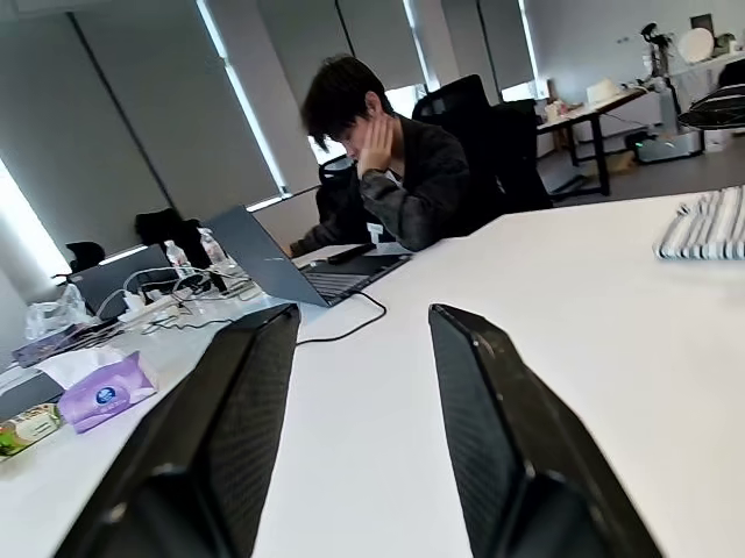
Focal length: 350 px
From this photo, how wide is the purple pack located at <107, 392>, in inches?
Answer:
Approx. 2.9in
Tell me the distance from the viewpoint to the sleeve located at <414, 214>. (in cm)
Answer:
Approx. 81.8cm
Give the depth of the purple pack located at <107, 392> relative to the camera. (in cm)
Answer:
Approx. 53.5cm
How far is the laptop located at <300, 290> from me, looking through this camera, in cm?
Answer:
Approx. 69.2cm
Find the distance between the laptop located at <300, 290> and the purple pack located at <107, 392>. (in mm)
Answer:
Approx. 342mm
